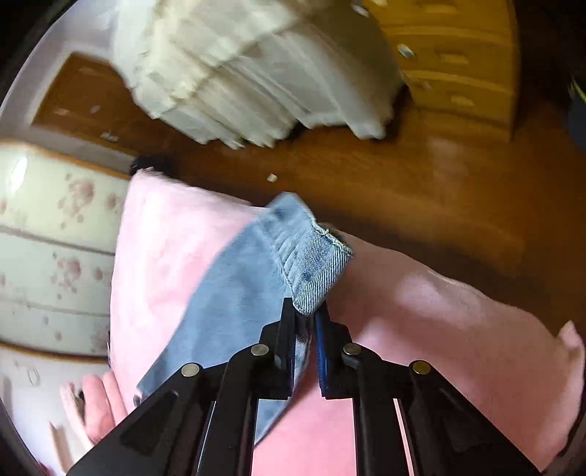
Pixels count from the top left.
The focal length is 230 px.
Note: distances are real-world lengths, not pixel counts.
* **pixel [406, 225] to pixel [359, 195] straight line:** 23.6 centimetres.
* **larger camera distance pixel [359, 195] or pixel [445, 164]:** Pixel [359, 195].
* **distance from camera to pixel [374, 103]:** 70.1 centimetres.
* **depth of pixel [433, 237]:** 66.4 centimetres.
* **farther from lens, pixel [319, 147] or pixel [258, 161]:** Pixel [258, 161].
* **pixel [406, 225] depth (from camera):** 73.5 centimetres.
